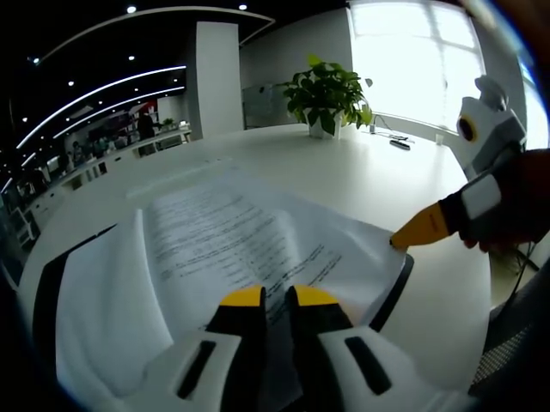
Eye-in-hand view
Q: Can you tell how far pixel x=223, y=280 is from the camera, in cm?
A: 12.6 cm
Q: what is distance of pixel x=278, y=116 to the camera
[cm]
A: 286.9 cm
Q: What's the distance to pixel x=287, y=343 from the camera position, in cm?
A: 8.4 cm
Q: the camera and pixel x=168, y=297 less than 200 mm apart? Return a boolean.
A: True
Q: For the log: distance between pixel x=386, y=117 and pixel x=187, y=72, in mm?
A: 3033 mm
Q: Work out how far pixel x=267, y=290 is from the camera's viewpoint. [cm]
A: 11.8 cm
